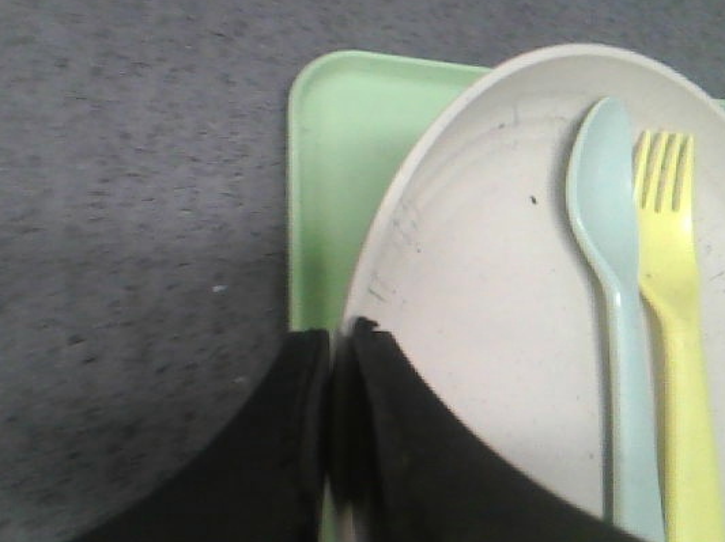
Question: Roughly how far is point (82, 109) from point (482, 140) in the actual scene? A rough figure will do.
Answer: About 7 in apart.

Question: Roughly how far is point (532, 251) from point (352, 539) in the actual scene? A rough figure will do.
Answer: About 4 in apart.

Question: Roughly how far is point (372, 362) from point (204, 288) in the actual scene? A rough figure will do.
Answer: About 6 in apart.

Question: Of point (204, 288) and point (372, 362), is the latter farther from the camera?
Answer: no

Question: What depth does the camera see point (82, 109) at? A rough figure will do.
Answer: Close to 10 in.

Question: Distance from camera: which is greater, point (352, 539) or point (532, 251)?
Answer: Probably point (532, 251).

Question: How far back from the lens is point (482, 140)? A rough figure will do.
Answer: Roughly 7 in from the viewpoint.

